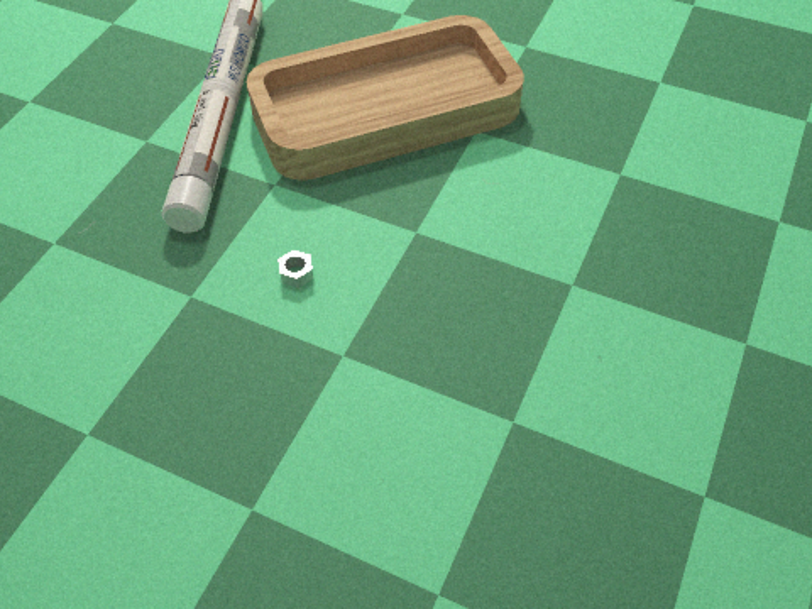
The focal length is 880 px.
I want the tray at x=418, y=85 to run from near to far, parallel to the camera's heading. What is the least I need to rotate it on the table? 69°.
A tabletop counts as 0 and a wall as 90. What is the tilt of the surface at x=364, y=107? 0°.
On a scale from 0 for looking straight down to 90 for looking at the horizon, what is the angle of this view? 37°.
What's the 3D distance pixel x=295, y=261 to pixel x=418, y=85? 8.7 centimetres.
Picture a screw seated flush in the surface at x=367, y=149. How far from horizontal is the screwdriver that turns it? 0°.
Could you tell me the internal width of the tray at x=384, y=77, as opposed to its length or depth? 3.6 centimetres.
